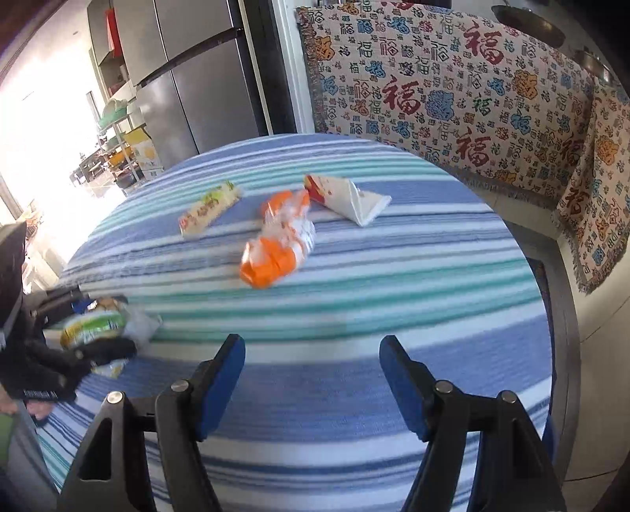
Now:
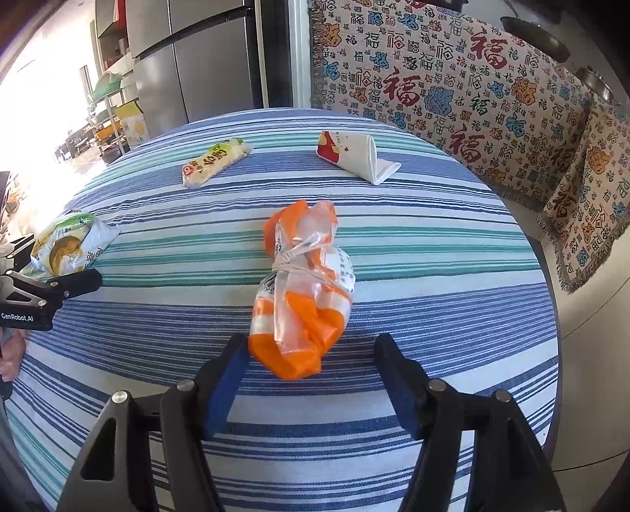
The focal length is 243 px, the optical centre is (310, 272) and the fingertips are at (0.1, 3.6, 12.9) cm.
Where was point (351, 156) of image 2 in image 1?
[334, 199]
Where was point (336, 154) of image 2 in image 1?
[322, 197]
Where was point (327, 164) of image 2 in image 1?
[316, 205]
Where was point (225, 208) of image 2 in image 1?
[219, 263]
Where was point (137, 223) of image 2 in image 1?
[143, 277]
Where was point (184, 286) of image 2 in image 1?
[186, 343]
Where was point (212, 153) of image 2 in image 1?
[204, 203]
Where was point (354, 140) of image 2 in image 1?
[334, 185]
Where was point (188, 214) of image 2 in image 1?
[187, 269]
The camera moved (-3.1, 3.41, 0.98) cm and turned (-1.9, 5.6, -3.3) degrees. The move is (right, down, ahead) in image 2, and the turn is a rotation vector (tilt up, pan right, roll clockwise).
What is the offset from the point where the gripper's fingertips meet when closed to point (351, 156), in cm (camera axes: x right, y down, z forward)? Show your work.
In image 1: (334, 199)
Lens distortion: small
With the camera's turn undone = (334, 199) rotated by (1.9, -5.6, 3.3) degrees = (315, 191)
Shift in x = 315 − 351 = -36 px
Pixels from centre = 315 − 310 = 5 px
Depth = (focal length × move right − pixels from centre × move ahead) / shift = (243 × (-3.1) − 5 × 0.98) / (-36) = (-753.3 − 4.9) / (-36) = -758.2 / (-36) = 21.1 cm
Right of the camera ≈ 3.8 cm
Down from the camera ≈ -11.1 cm
Offset = (right, down, depth) − fingertips = (3.8, -11.1, 21.1) − (0.1, 3.6, 12.9) = (3.7, -14.7, 8.2) cm
Between the fingers? no
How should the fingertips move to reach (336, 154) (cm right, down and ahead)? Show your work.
In image 1: (322, 197)
Lens distortion: too large to triangulate
Depth by eye ≈ 21.4 cm
Right of the camera ≈ 2.5 cm
Down from the camera ≈ -11.4 cm
Offset = (right, down, depth) − fingertips = (2.5, -11.4, 21.4) − (0.1, 3.6, 12.9) = (2.4, -15.0, 8.5) cm
Between the fingers? no
